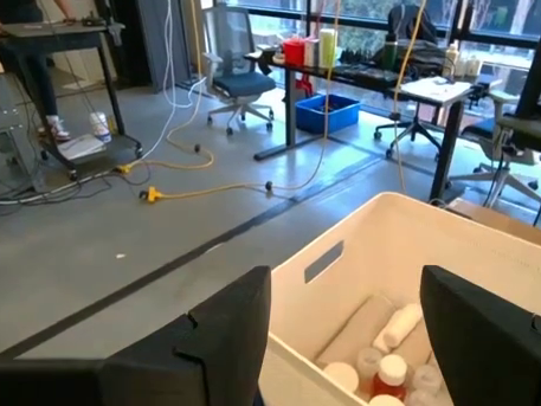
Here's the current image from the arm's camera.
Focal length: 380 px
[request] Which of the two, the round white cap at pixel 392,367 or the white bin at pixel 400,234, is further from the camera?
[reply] white bin
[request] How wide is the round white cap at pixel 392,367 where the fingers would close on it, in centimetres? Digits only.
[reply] 3.3
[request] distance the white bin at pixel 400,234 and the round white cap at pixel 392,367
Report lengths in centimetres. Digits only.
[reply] 19.1
